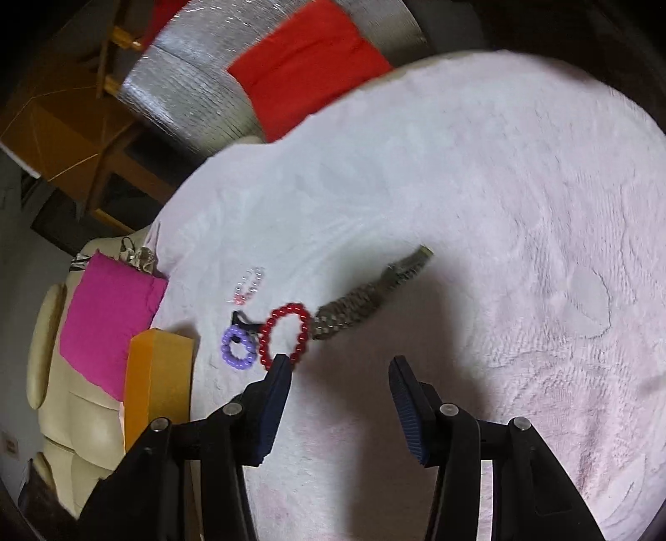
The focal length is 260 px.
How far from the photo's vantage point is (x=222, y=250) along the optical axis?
0.381 meters

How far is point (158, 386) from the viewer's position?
24.9 cm

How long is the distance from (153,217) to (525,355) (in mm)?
1229

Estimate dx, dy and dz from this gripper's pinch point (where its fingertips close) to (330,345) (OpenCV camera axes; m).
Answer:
(-0.006, 0.002, 0.060)

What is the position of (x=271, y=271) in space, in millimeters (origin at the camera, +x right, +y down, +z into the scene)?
(-70, -24, 266)

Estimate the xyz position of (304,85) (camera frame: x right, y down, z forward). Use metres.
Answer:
(-0.084, -0.545, 0.505)

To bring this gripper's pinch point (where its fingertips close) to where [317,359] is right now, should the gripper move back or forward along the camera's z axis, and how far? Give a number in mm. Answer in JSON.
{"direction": "forward", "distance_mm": 61}

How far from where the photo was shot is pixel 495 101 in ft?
0.611

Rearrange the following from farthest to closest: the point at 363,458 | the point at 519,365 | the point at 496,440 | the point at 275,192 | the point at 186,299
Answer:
1. the point at 186,299
2. the point at 275,192
3. the point at 363,458
4. the point at 519,365
5. the point at 496,440

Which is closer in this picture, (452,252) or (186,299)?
(452,252)

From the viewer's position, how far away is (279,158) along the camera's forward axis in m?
0.418

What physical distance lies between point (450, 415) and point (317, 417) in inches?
4.71

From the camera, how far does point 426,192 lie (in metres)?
0.194

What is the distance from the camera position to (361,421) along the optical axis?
152 millimetres

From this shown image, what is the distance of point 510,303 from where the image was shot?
130 mm

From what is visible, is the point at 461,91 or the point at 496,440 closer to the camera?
the point at 496,440

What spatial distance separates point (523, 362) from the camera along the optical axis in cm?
11.3

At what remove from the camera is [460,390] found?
0.127 metres

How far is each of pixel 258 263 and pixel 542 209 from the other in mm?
288

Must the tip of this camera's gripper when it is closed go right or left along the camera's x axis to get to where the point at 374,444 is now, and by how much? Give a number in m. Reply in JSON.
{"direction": "right", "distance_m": 0.022}

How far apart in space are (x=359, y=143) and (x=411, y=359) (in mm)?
264

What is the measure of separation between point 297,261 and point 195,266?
0.328m

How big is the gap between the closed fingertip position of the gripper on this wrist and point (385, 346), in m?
0.047

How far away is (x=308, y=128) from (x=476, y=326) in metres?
0.459

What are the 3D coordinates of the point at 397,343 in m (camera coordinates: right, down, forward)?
(0.039, 0.032, 0.161)

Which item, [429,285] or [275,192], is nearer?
[429,285]

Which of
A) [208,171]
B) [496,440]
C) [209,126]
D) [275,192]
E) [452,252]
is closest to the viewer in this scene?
[496,440]
